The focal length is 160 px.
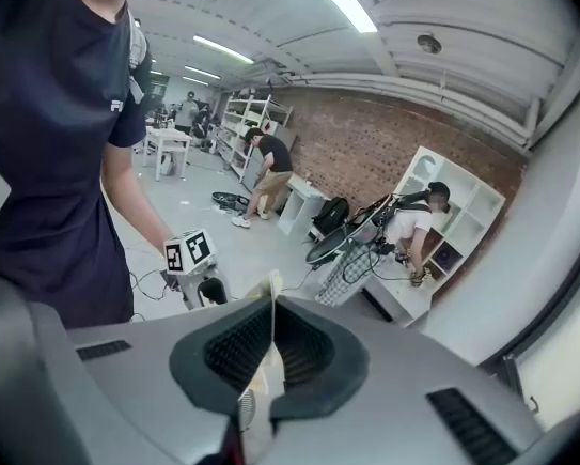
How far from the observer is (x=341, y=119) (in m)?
2.220

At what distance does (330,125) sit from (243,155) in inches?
79.86

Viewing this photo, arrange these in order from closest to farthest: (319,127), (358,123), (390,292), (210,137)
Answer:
(390,292)
(358,123)
(319,127)
(210,137)

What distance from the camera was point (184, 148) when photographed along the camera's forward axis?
2312 millimetres

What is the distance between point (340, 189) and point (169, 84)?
6472 millimetres

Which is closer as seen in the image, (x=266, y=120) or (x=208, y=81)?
(x=266, y=120)

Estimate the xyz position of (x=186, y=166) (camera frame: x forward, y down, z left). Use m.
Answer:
(3.136, -1.530, 2.409)

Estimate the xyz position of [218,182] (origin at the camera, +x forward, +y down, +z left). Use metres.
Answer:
(3.115, -1.058, 1.513)

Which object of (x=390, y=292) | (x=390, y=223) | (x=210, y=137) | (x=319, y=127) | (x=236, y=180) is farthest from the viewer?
(x=210, y=137)

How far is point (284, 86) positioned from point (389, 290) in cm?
450.4

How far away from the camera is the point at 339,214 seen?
2.078 meters

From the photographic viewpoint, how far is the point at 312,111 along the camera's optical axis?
2596 mm

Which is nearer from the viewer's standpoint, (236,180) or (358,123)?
(358,123)

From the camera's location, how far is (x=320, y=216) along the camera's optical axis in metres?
2.242

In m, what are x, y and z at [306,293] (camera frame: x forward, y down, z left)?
(1.755, 0.678, -0.182)

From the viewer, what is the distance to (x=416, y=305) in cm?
118.0

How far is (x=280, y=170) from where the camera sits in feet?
6.678

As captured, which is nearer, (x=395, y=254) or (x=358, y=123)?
(x=395, y=254)

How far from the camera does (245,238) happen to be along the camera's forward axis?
2070mm

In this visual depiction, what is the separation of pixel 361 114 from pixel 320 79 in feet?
3.063

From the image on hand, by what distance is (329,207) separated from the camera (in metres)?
2.175

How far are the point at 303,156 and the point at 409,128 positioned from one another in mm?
1838

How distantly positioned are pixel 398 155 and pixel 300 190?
4.544ft
